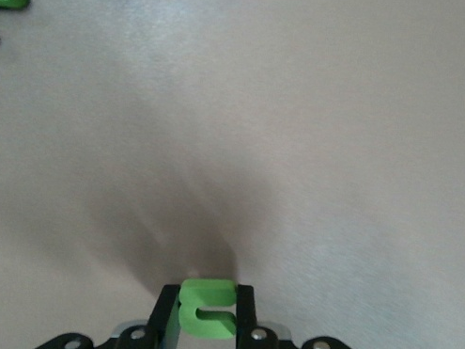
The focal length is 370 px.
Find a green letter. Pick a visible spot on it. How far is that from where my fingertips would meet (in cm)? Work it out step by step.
Where the fingertips would meet: at (207, 317), depth ~ 16.4 cm
Green letter: at (193, 299), depth ~ 14.9 cm
Forward = object depth - fingertip depth = 14.9 - 16.4 = -1.5 cm
Right of the fingertips ~ -0.5 cm
Down from the fingertips ~ -1.3 cm
Distance = sqrt(forward**2 + right**2 + down**2) = sqrt((-1.5)**2 + (-0.5)**2 + (-1.3)**2) = 2.0 cm
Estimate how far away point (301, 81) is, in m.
0.156
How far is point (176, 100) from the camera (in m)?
0.156
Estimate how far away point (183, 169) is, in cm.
16.0
